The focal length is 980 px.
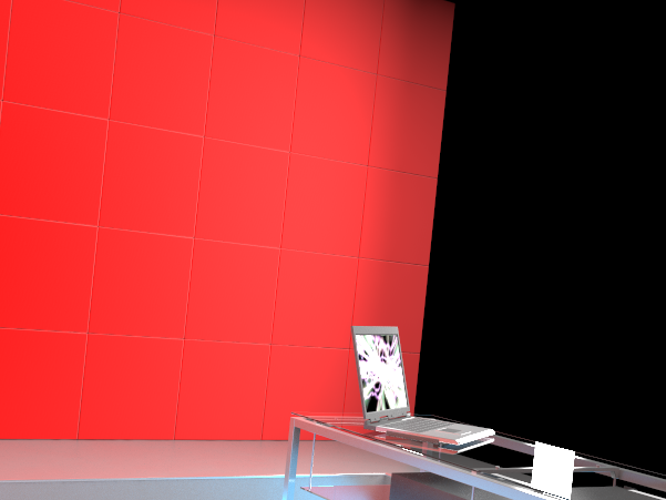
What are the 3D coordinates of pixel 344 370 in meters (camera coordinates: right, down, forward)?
(0.06, 0.66, 5.33)

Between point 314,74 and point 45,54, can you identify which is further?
point 314,74

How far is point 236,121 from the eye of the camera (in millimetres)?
4919

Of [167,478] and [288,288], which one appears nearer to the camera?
[167,478]

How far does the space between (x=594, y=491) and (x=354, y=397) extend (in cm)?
324

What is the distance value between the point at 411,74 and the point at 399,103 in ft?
0.60

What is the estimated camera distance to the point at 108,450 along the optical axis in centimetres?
431

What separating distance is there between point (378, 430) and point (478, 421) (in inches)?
102

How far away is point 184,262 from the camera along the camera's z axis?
4773 mm

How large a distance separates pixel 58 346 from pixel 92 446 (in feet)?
1.58

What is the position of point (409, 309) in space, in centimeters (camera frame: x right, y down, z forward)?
(43, 34, 558)

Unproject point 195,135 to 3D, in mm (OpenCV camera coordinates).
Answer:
(-672, -558, 4792)

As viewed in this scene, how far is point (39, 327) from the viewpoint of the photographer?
437cm

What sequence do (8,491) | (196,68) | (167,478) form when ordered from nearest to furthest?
(8,491)
(167,478)
(196,68)

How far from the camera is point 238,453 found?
15.0 feet

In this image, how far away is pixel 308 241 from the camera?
5182 millimetres

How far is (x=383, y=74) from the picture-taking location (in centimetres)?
543

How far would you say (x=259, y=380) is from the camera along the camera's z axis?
16.5 ft

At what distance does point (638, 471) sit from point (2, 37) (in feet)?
10.4

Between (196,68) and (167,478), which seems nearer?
(167,478)

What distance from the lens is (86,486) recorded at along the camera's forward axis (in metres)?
3.68

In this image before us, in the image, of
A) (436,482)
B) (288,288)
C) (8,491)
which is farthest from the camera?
(288,288)

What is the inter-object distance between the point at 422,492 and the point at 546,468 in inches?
15.2
